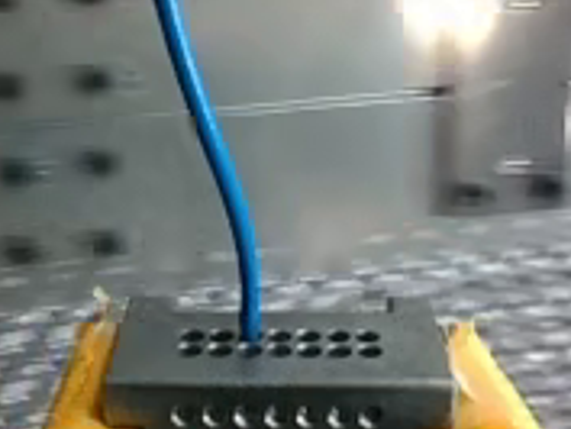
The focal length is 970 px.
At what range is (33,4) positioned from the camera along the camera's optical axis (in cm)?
33.4

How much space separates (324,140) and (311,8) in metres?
0.05

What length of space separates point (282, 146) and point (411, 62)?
0.06 meters

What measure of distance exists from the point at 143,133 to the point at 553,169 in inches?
6.19

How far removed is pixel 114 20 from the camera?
1.114 feet

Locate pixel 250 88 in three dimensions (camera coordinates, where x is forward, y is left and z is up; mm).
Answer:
(353, 13, 46)

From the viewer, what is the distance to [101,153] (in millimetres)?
350

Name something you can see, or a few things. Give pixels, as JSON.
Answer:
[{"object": "connector", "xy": [272, 356]}]

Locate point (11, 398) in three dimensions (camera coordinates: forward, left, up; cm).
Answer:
(36.7, 10.4, -7.0)

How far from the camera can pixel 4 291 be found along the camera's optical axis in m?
0.36

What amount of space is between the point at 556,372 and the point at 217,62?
0.19 metres

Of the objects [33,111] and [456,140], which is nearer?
[33,111]

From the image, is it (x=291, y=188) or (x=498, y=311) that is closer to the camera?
(x=291, y=188)

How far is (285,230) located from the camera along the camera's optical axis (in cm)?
36.9

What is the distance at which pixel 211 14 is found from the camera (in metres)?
0.34

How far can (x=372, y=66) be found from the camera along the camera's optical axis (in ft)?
1.18

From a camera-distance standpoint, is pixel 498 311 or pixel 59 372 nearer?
pixel 59 372

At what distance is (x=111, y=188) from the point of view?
354 millimetres
